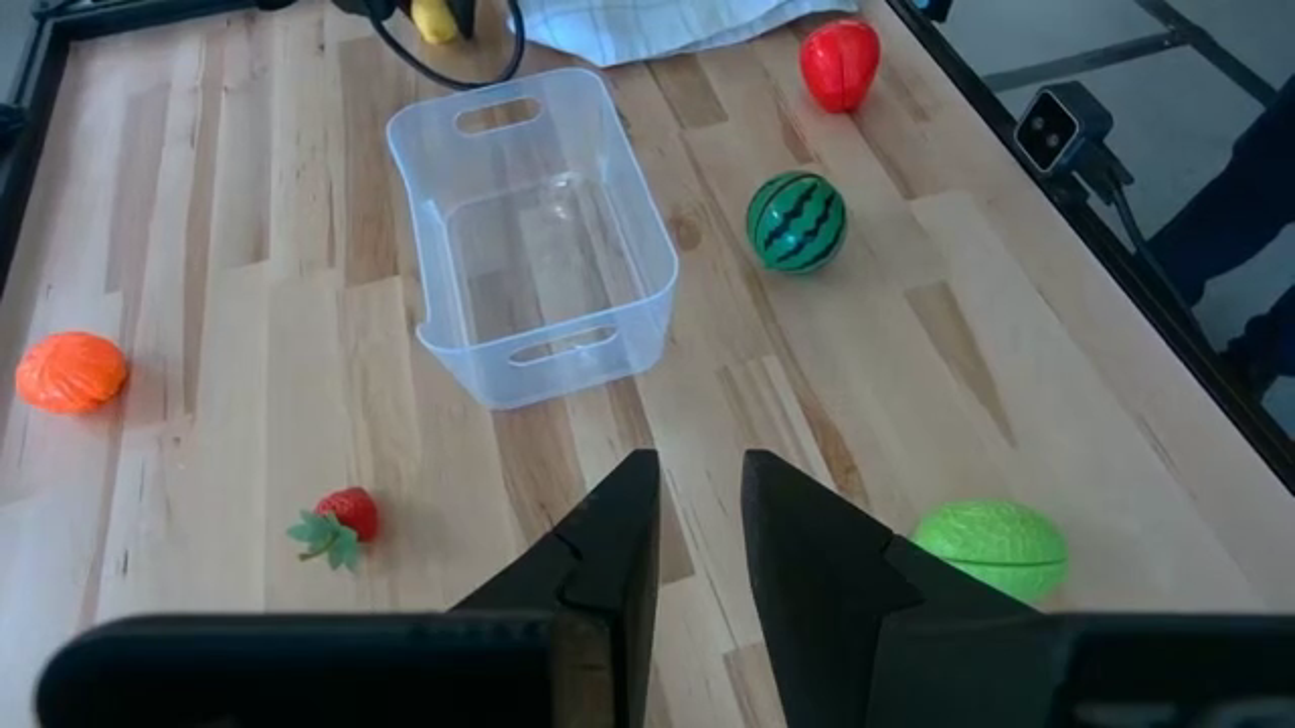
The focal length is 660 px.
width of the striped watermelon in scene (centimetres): 6
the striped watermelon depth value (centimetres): 39
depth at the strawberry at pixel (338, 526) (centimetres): 33
